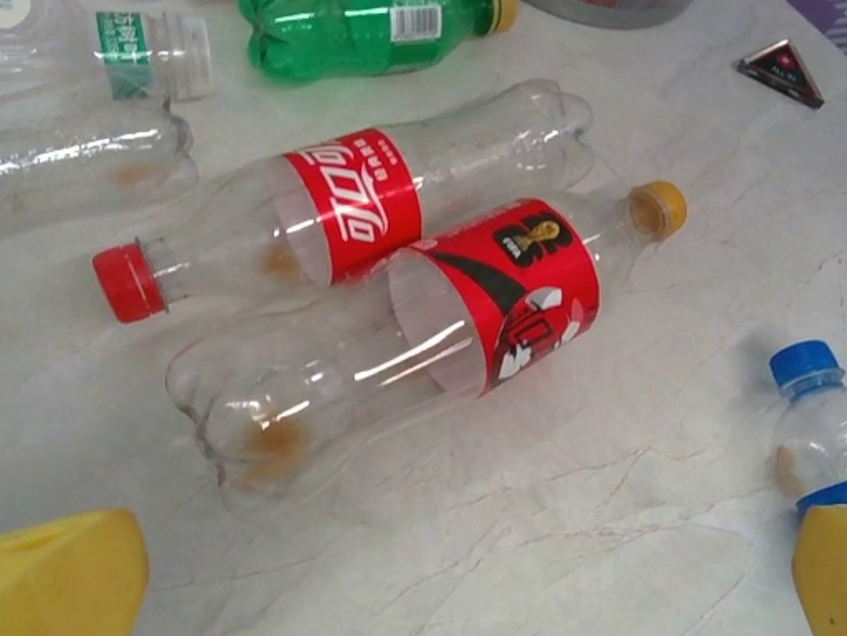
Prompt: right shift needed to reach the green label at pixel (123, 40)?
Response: Nope

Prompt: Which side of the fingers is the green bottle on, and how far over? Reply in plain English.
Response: The arm's lateral step to align the jaws with the green bottle is 52 mm left.

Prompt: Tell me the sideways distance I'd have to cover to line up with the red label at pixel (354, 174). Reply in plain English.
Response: The side-to-side move that centers the gripper on the red label at pixel (354, 174) is 46 mm left.

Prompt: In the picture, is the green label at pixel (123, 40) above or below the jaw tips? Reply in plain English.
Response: In the picture, the green label at pixel (123, 40) is above the jaw tips.

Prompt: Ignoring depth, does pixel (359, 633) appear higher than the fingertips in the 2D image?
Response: Nope.

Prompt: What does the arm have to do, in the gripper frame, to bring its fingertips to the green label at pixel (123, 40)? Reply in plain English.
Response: The hand-frame displacement from the fingertips to the green label at pixel (123, 40) is 158 mm left, 50 mm up and 252 mm forward.

